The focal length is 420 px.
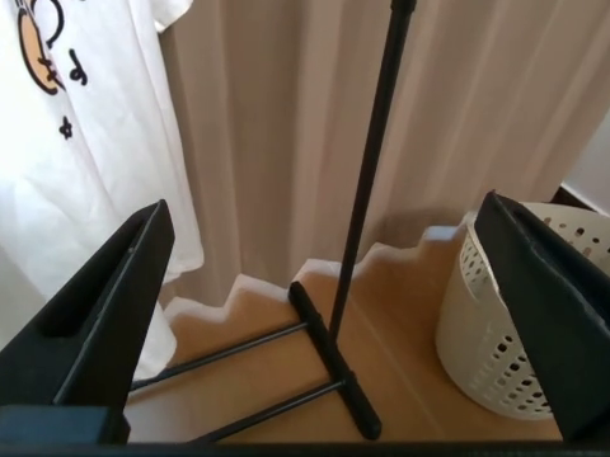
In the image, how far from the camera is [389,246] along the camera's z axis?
1.222m

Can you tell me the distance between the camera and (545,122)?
1.127 metres

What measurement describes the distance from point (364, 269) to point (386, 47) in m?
0.794

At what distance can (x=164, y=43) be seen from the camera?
555mm

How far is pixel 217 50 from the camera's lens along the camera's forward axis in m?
0.665

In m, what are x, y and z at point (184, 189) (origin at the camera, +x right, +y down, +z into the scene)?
(-0.183, -0.059, 0.622)

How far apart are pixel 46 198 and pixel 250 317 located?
0.741 metres

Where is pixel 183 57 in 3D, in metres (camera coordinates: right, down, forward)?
(-0.172, -0.241, 0.578)

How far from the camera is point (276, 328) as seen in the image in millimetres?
1029

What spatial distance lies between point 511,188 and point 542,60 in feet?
1.431

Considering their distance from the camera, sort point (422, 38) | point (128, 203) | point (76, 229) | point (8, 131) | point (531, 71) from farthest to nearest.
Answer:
1. point (531, 71)
2. point (422, 38)
3. point (128, 203)
4. point (76, 229)
5. point (8, 131)

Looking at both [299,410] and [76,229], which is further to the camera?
[299,410]

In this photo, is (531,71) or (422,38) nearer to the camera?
(422,38)

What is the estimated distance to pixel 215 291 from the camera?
3.156 feet

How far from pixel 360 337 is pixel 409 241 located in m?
0.329

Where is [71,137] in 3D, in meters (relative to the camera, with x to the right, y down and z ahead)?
(-0.209, -0.081, 0.362)

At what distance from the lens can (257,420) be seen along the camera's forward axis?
0.844 m

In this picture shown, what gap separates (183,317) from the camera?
103.3 centimetres

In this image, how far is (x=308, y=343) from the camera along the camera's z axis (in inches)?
39.50

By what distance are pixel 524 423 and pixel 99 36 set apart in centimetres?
103.5

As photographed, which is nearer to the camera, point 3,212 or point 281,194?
point 3,212

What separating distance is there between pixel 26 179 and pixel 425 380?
0.885 m

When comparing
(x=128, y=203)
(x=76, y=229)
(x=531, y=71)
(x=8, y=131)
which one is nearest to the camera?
(x=8, y=131)
